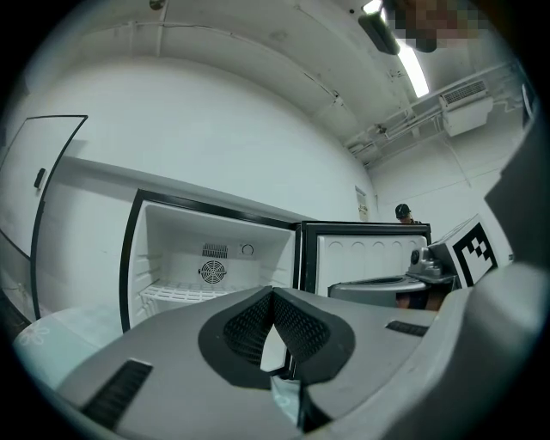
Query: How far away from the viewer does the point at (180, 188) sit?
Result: 633 mm
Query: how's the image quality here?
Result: Strong fisheye distortion, dark corners, slightly soft
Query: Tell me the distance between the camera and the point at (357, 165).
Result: 2019 mm
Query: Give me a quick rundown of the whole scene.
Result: A wide fisheye view shows a grey gripper with dark textured fingers in front of a small open fridge that looks empty apart from a white rack. The room has plain white walls, a door on the left, and pipes and a lit tube light on the ceiling. On the right there's a black and white square marker on a white panel, near the open fridge door.
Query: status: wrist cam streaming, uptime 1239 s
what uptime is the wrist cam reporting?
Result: The wrist cam reports an uptime of 1239 s.
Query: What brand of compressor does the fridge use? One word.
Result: Unknown
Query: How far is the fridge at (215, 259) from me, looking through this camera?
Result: 421 mm
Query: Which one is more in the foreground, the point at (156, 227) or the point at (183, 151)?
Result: the point at (156, 227)
